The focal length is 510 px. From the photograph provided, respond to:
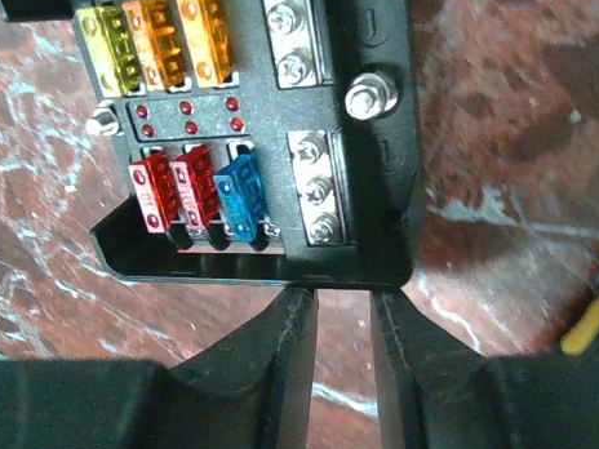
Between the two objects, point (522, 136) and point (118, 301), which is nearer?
point (522, 136)

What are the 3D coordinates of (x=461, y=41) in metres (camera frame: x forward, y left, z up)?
(0.118, -0.039, 0.044)

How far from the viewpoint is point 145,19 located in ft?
0.35

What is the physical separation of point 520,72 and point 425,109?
2.4cm

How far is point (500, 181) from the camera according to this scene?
13.0 cm

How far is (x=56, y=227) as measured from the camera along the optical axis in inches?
7.65

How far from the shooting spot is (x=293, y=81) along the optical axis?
0.10 meters

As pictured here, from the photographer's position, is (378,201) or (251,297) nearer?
(378,201)

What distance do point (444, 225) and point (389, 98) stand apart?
49 millimetres

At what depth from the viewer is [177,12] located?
0.358 ft

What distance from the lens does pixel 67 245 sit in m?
0.20

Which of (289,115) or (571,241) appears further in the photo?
(571,241)

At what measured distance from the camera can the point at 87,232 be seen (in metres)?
0.19

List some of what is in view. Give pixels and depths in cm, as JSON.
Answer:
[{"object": "tray", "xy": [344, 23], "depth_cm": 10.5}]

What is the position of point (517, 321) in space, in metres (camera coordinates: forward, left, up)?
(0.148, -0.066, -0.030)

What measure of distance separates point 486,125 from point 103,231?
105 mm

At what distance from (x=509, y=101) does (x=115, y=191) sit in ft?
0.42

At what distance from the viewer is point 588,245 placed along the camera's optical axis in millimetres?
130
